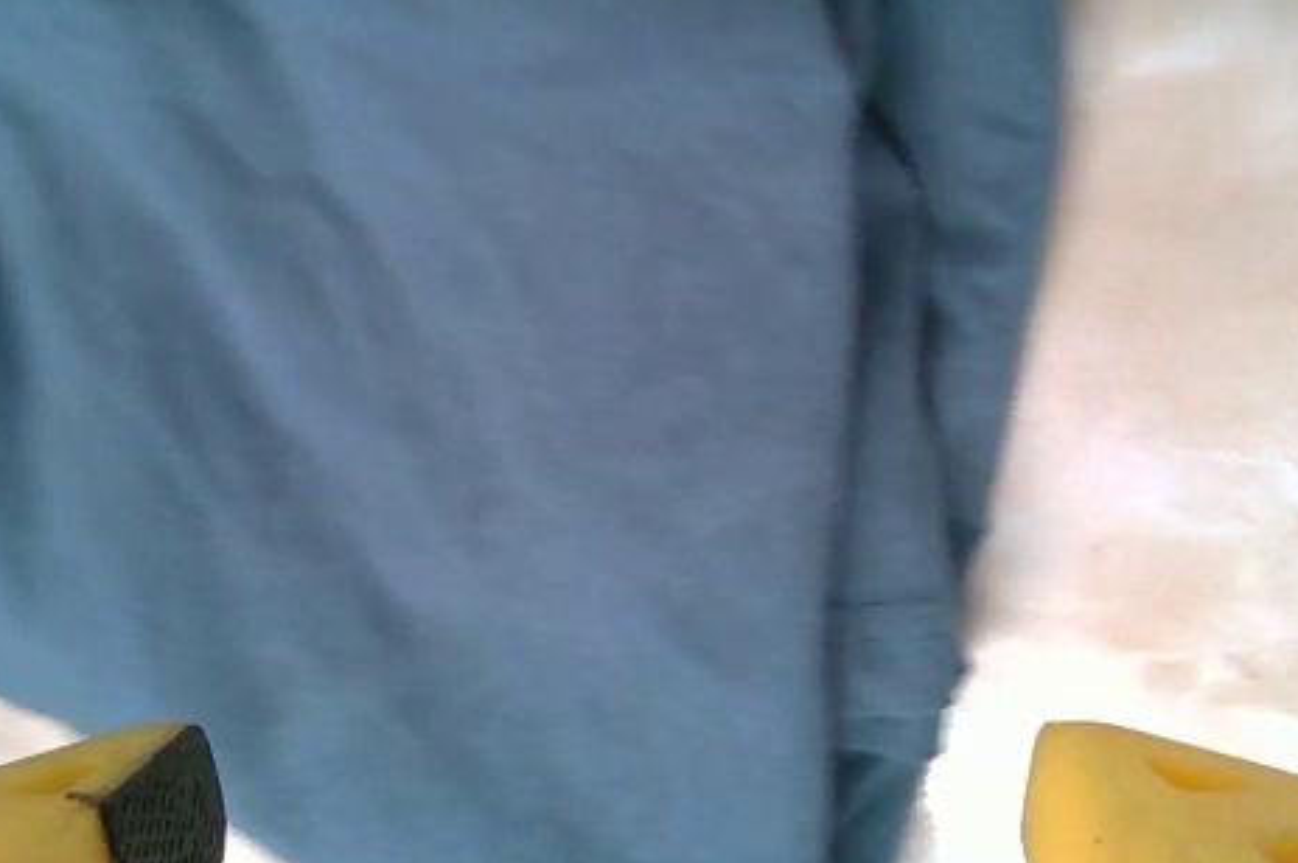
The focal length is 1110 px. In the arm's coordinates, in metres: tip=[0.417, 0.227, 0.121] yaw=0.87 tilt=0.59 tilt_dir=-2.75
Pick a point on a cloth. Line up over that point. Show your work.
Cloth: pixel (497, 273)
Spot straight below the gripper: (930, 478)
Error right in the image ~ -0.075 m
Error up in the image ~ 0.031 m
Image right, in the arm's axes = (cos(yaw), sin(yaw)) = (cos(0.87), sin(0.87)) = (0.645, 0.764)
Image up, in the arm's axes = (-sin(yaw), cos(yaw)) = (-0.764, 0.645)
Move = error right * image right + error up * image up = -0.075 * (0.645, 0.764) + 0.031 * (-0.764, 0.645) = (-0.072, -0.037) m
Goal = tip + move = (0.417, 0.227) + (-0.072, -0.037) = (0.345, 0.190) m
Distance to move = sqrt((-0.072)**2 + (-0.037)**2) = 0.081 m
Lined up before moving (within 0.02 m)? 0.081 >= 0.02, so no
